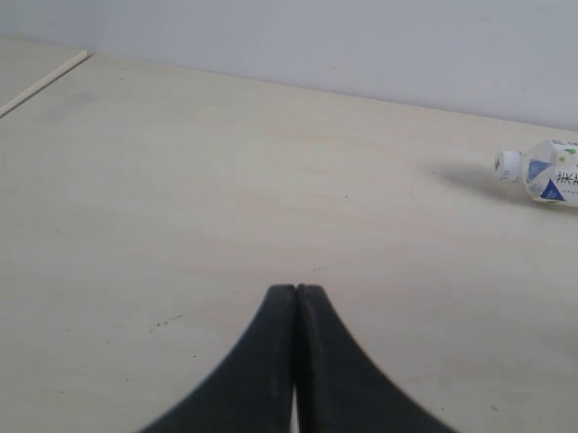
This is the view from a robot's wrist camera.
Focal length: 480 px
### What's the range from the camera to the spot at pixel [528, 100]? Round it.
64 centimetres

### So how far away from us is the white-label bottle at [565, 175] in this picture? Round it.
45 centimetres

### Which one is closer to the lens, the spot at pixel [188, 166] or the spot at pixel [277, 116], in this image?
the spot at pixel [188, 166]

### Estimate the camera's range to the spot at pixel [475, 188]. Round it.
50 centimetres

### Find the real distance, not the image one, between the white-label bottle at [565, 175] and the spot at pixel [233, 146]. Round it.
33 centimetres

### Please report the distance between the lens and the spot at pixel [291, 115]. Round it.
60 centimetres

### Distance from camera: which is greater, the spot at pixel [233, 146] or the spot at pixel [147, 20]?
the spot at pixel [147, 20]

